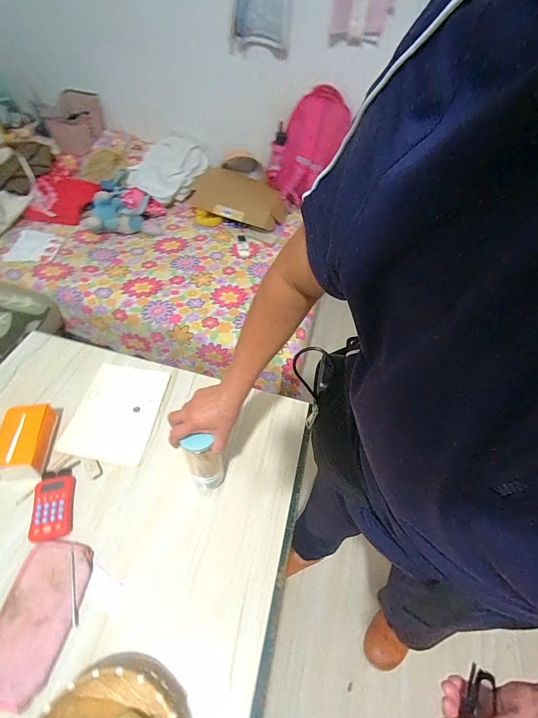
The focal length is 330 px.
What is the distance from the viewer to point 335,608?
1082 millimetres

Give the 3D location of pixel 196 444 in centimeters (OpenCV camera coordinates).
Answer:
(-12.0, 14.1, 52.1)

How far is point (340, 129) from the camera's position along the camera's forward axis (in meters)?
1.554

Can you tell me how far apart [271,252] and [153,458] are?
3.610ft

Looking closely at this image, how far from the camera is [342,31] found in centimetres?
129.1

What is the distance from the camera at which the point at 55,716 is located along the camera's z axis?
0.428 metres

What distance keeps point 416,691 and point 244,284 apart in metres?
1.453

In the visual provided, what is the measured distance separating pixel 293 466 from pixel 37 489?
20.86 inches

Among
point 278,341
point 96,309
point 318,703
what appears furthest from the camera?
point 96,309

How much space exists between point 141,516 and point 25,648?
244 millimetres

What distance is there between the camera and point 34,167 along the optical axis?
154.0 cm

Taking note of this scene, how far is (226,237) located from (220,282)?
0.977 ft

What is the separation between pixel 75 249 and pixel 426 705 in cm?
204.1

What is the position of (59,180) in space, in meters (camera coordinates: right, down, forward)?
(-1.044, -0.880, 1.606)

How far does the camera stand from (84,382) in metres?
0.807

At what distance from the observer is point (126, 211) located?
149.1 cm

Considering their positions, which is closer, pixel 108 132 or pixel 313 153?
pixel 313 153

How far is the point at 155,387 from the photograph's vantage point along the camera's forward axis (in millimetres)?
816

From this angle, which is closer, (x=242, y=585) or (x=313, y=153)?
(x=242, y=585)

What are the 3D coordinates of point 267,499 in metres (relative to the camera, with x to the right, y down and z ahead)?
(-0.004, 0.304, 0.683)

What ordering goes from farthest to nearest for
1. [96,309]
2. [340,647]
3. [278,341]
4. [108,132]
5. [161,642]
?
[108,132] → [96,309] → [340,647] → [161,642] → [278,341]

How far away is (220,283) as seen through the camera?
1347mm

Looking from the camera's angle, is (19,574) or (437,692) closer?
(19,574)
